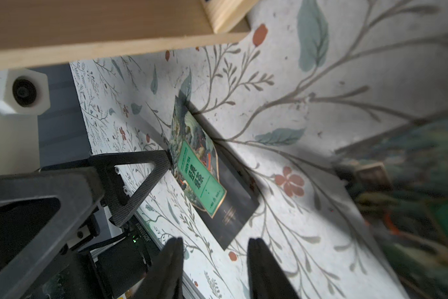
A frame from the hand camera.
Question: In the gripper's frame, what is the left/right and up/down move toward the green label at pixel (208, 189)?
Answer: 0.8 cm to the left; 2.2 cm down.

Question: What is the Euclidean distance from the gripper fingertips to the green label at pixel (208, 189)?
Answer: 6.3 cm.

